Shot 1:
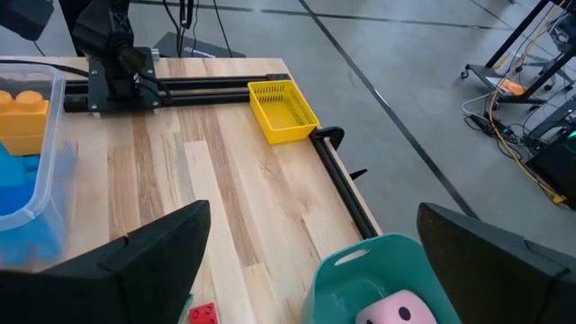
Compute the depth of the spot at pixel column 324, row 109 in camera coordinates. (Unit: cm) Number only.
215.0

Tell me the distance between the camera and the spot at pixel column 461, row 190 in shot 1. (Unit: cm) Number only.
196.2

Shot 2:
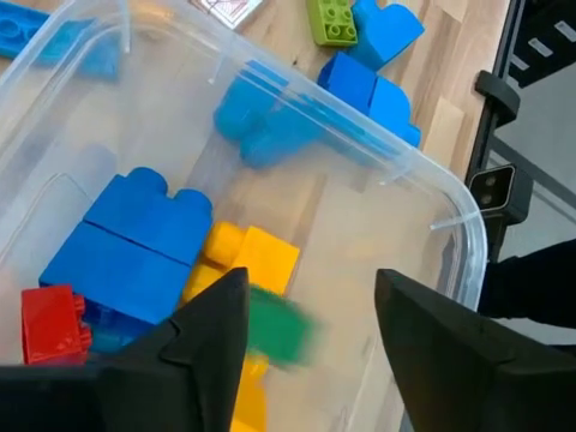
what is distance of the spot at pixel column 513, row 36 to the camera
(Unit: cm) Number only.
44.8

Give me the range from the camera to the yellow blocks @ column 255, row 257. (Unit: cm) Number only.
24.9

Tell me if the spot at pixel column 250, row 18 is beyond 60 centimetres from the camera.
No.

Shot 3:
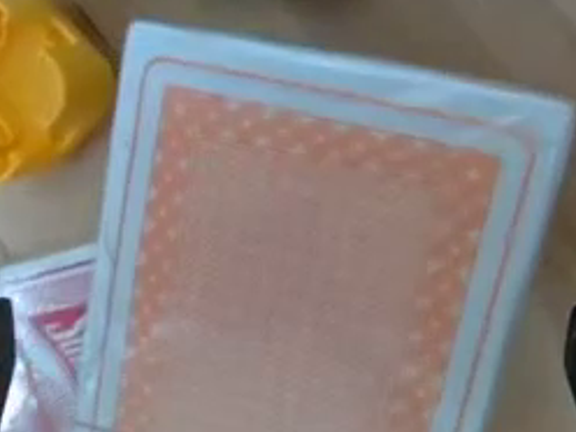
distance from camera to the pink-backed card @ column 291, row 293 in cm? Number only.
11.6

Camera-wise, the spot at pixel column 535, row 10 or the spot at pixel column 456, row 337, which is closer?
spot at pixel column 456, row 337

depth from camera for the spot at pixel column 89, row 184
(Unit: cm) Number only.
16.5

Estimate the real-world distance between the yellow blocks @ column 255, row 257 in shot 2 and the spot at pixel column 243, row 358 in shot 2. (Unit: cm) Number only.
15.6

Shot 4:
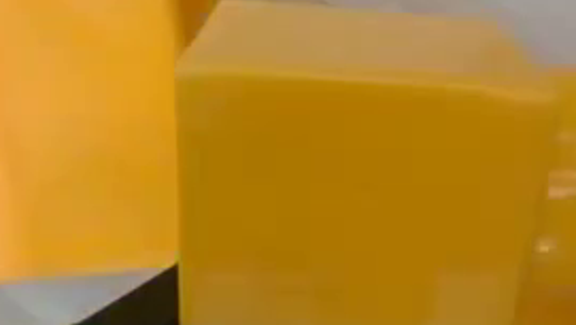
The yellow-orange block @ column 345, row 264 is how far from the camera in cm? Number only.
7.3

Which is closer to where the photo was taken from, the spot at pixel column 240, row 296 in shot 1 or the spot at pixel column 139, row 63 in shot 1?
spot at pixel column 240, row 296 in shot 1

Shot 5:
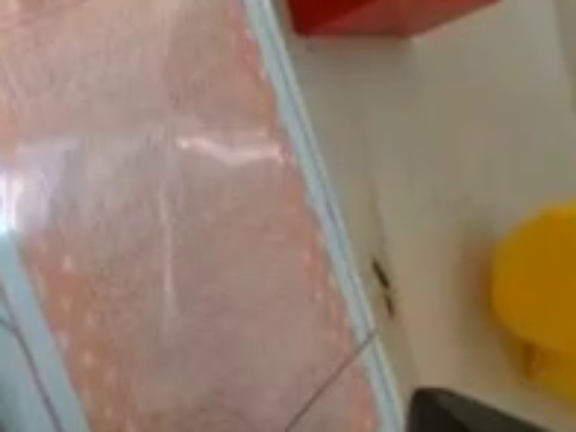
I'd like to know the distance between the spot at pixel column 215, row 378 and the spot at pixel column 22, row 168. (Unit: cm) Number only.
3.0

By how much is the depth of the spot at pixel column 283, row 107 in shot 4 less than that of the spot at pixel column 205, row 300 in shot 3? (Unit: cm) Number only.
5.4

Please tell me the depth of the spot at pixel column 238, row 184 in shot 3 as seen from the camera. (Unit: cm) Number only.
11.6

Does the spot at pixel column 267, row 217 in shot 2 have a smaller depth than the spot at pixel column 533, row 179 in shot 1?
Yes.

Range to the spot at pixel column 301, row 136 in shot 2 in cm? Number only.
28.3

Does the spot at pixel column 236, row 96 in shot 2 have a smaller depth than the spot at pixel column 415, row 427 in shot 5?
No.

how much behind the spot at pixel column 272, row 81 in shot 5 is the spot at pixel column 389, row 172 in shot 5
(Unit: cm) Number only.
6.6

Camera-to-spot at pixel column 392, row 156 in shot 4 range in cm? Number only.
6.8

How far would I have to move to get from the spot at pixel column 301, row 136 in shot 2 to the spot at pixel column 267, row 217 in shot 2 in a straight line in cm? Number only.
6.5

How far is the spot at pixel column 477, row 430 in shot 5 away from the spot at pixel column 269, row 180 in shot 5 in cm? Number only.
3.3

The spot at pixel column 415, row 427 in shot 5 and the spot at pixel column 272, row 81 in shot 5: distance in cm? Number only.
4.1

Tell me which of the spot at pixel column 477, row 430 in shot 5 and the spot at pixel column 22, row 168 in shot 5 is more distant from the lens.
spot at pixel column 477, row 430 in shot 5

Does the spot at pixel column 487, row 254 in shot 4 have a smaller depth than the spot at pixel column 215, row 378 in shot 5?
Yes.

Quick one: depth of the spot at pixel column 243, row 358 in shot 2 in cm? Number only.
9.3

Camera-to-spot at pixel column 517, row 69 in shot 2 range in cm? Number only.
68.8

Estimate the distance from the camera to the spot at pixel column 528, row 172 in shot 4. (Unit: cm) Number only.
6.8

